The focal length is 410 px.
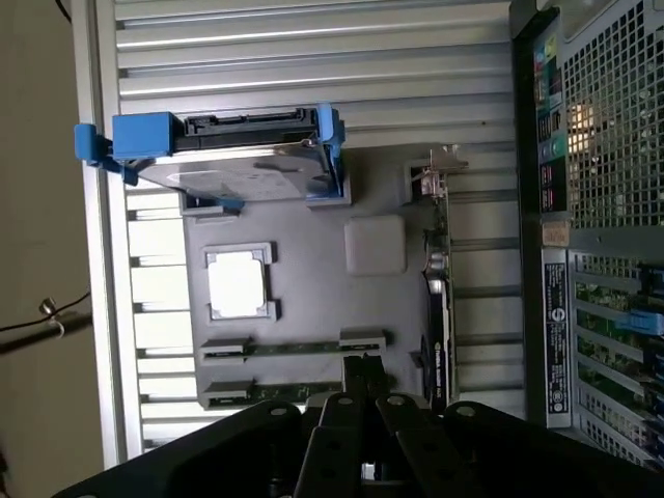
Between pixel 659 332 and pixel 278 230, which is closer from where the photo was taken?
pixel 659 332

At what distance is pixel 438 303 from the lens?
255mm

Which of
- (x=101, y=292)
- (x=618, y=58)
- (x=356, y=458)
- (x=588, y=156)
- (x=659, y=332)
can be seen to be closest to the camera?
(x=356, y=458)

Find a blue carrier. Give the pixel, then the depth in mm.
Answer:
(243, 172), 217 mm

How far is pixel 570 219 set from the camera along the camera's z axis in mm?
272

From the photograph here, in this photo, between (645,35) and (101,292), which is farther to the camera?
(101,292)

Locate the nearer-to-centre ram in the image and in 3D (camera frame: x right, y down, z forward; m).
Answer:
(296,347), at (-0.028, 0.075, 0.330)

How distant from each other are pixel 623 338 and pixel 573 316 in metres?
0.059

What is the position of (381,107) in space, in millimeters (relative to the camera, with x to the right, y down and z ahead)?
(41, -120, 333)

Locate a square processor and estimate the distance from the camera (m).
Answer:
(240, 283), 0.320 m

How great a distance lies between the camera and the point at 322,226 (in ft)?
1.077

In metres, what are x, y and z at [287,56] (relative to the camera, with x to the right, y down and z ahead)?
(-0.036, -0.163, 0.337)

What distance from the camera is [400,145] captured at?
328mm

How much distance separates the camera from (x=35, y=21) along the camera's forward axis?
47.85 inches

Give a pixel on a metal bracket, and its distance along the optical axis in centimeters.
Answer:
(444,160), 20.7 centimeters

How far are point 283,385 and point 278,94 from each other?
24.0 centimetres

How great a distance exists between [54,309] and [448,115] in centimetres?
54.5

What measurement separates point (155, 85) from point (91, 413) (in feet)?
4.079

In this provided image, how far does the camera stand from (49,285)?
4.063 feet

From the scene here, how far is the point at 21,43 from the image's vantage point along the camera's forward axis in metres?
1.223

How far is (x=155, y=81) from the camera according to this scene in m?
0.343
